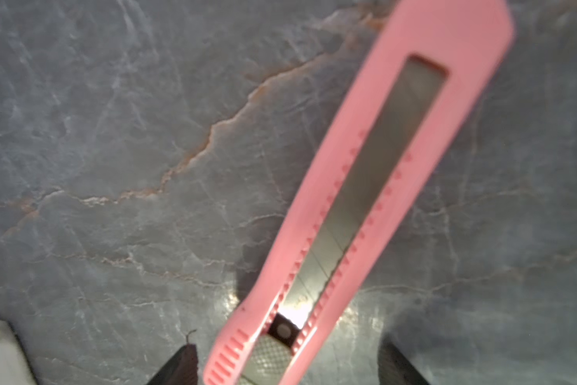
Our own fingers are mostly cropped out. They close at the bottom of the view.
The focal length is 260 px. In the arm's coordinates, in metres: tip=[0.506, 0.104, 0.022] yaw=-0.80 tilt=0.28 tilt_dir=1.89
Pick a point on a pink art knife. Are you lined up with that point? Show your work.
Pink art knife: at (353, 197)
Going straight down, the gripper lands at: (285, 364)
Error right in the image ≈ 0.019 m
Error up in the image ≈ 0.061 m
Image right, in the arm's axes = (cos(yaw), sin(yaw)) = (cos(-0.80), sin(-0.80)) = (0.697, -0.717)
Image up, in the arm's axes = (-sin(yaw), cos(yaw)) = (0.717, 0.697)
Move = error right × image right + error up × image up = 0.019 × (0.697, -0.717) + 0.061 × (0.717, 0.697) = (0.057, 0.029) m
Target = tip + move = (0.506, 0.104) + (0.057, 0.029) = (0.563, 0.133) m
Distance to move = √(0.057² + 0.029²) = 0.064 m
Lined up (within 0.02 m)? 0.064 ≥ 0.02, so no
